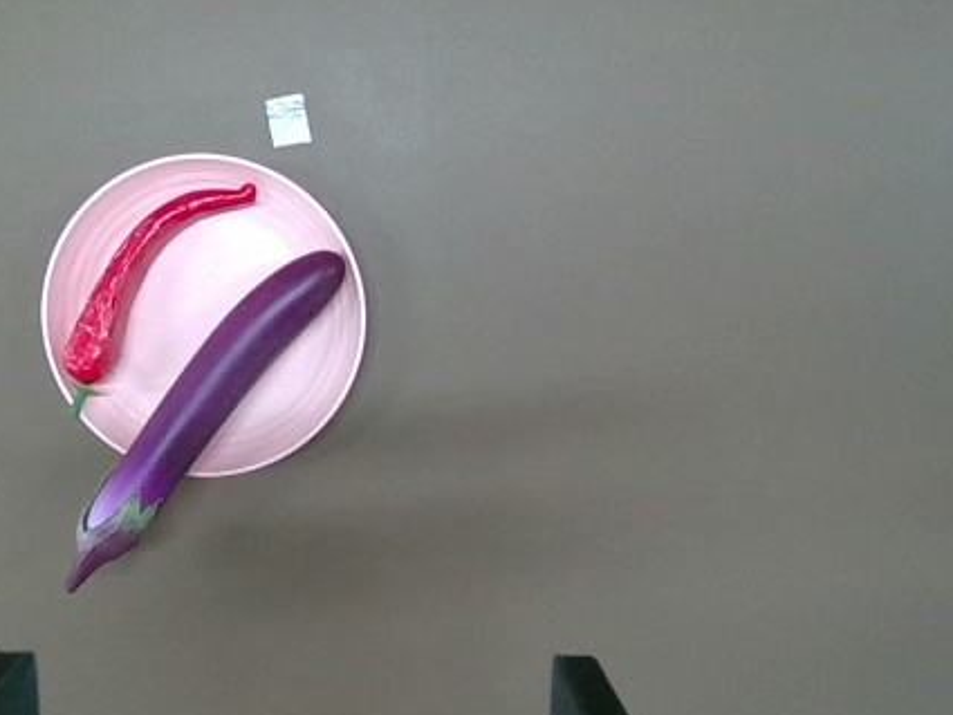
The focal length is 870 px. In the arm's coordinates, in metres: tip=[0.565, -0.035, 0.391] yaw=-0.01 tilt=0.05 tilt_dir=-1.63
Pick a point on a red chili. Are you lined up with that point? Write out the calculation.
Red chili: pixel (93, 346)
Where the gripper would land: (337, 360)
Offset right in the image ≈ -0.147 m
Offset up in the image ≈ 0.015 m
Image right, in the arm's axes = (cos(yaw), sin(yaw)) = (cos(-0.01), sin(-0.01)) = (1.000, -0.010)
Image up, in the arm's axes = (-sin(yaw), cos(yaw)) = (0.010, 1.000)
Move = offset right × image right + offset up × image up = -0.147 × (1.000, -0.010) + 0.015 × (0.010, 1.000) = (-0.147, 0.016) m
Goal = tip + move = (0.565, -0.035) + (-0.147, 0.016) = (0.418, -0.019) m
Distance to move = √((-0.147)² + 0.016²) = 0.148 m
Lined up (within 0.02 m)? 0.148 ≥ 0.02, so no
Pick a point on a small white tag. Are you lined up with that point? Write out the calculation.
Small white tag: pixel (288, 122)
Where the gripper would land: (337, 360)
Offset right in the image ≈ -0.028 m
Offset up in the image ≈ 0.147 m
Image right, in the arm's axes = (cos(yaw), sin(yaw)) = (cos(-0.01), sin(-0.01)) = (1.000, -0.010)
Image up, in the arm's axes = (-sin(yaw), cos(yaw)) = (0.010, 1.000)
Move = offset right × image right + offset up × image up = -0.028 × (1.000, -0.010) + 0.147 × (0.010, 1.000) = (-0.027, 0.147) m
Goal = tip + move = (0.565, -0.035) + (-0.027, 0.147) = (0.538, 0.112) m
Distance to move = √((-0.027)² + 0.147²) = 0.149 m
Lined up (within 0.02 m)? 0.149 ≥ 0.02, so no
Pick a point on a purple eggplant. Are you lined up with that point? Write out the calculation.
Purple eggplant: pixel (283, 303)
Where the gripper would land: (337, 360)
Offset right in the image ≈ -0.030 m
Offset up in the image ≈ 0.039 m
Image right, in the arm's axes = (cos(yaw), sin(yaw)) = (cos(-0.01), sin(-0.01)) = (1.000, -0.010)
Image up, in the arm's axes = (-sin(yaw), cos(yaw)) = (0.010, 1.000)
Move = offset right × image right + offset up × image up = -0.030 × (1.000, -0.010) + 0.039 × (0.010, 1.000) = (-0.030, 0.039) m
Goal = tip + move = (0.565, -0.035) + (-0.030, 0.039) = (0.535, 0.004) m
Distance to move = √((-0.030)² + 0.039²) = 0.049 m
Lined up (within 0.02 m)? 0.049 ≥ 0.02, so no
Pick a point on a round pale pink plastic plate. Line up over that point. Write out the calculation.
Round pale pink plastic plate: pixel (227, 252)
Where the gripper would land: (337, 360)
Offset right in the image ≈ -0.068 m
Offset up in the image ≈ 0.067 m
Image right, in the arm's axes = (cos(yaw), sin(yaw)) = (cos(-0.01), sin(-0.01)) = (1.000, -0.010)
Image up, in the arm's axes = (-sin(yaw), cos(yaw)) = (0.010, 1.000)
Move = offset right × image right + offset up × image up = -0.068 × (1.000, -0.010) + 0.067 × (0.010, 1.000) = (-0.067, 0.068) m
Goal = tip + move = (0.565, -0.035) + (-0.067, 0.068) = (0.498, 0.033) m
Distance to move = √((-0.067)² + 0.068²) = 0.095 m
Already lined up (within 0.02 m)? 0.095 ≥ 0.02, so no
